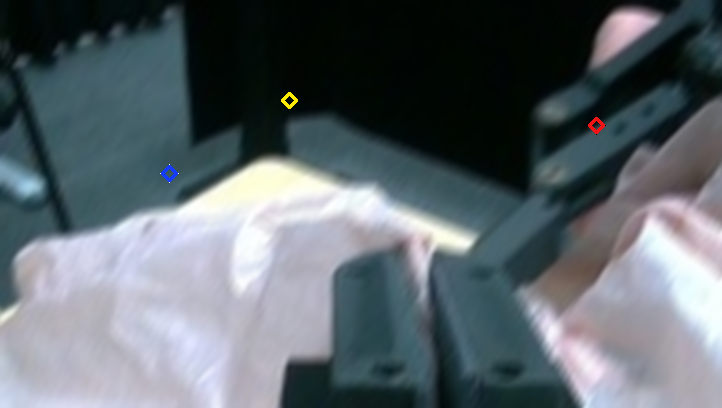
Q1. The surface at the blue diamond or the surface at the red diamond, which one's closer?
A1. the surface at the red diamond

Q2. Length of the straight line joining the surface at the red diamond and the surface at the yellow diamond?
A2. 165 centimeters

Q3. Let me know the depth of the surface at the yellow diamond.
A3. 185 centimeters

